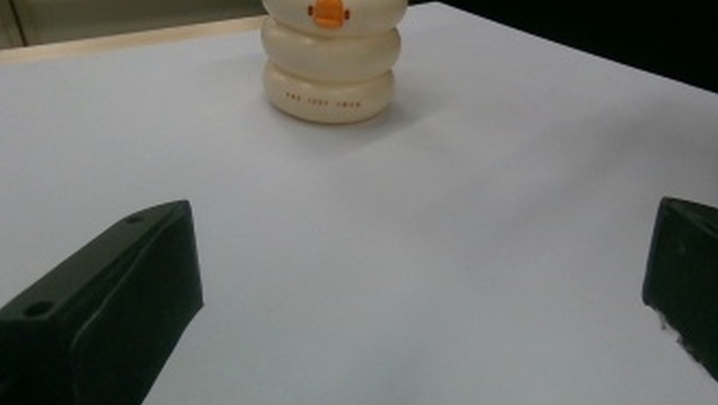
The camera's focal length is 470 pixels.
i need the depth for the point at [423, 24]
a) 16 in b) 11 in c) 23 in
c)
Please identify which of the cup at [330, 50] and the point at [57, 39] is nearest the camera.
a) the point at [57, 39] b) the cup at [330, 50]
b)
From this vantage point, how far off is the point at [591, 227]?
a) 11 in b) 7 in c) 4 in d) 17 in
a)
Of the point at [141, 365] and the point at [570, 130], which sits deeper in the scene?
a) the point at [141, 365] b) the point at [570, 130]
b)
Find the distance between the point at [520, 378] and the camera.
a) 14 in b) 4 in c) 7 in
c)
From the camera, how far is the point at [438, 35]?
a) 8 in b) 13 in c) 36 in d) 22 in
d)
